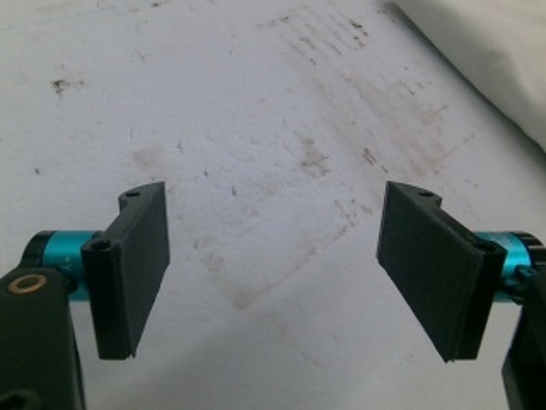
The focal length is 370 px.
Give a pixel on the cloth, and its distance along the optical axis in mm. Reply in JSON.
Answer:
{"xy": [529, 67], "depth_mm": 240}

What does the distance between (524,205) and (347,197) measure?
104mm

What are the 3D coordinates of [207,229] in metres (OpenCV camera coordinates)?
(-0.026, 0.010, 0.142)

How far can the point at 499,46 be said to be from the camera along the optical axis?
238 millimetres

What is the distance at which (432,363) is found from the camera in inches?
5.72

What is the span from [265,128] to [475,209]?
0.11m

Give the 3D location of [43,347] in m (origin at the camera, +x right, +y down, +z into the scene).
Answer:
(-0.033, 0.020, 0.050)

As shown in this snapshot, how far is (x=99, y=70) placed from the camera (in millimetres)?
162

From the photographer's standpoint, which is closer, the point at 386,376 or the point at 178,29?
the point at 386,376

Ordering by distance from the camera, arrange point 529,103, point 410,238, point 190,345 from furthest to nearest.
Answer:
point 529,103
point 190,345
point 410,238

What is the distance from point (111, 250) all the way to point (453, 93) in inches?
9.07

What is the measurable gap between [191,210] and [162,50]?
0.294 feet

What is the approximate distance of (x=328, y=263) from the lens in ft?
0.50

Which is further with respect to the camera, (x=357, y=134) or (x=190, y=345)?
(x=357, y=134)

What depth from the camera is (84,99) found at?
15.2 cm

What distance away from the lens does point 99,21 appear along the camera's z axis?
0.577 feet

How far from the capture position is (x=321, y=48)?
8.59 inches

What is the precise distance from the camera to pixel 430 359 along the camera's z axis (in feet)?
0.48
